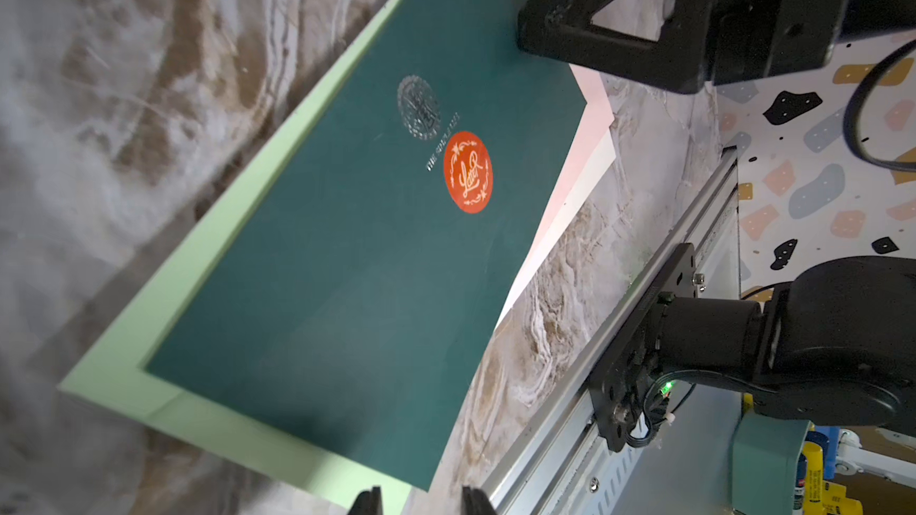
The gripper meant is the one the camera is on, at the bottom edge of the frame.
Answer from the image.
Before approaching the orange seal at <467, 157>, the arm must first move 1 inch right and 3 inches up.
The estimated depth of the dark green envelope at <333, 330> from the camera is 5 inches.
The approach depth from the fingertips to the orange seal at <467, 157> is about 4 inches.
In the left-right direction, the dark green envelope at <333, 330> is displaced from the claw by 1 inch left.
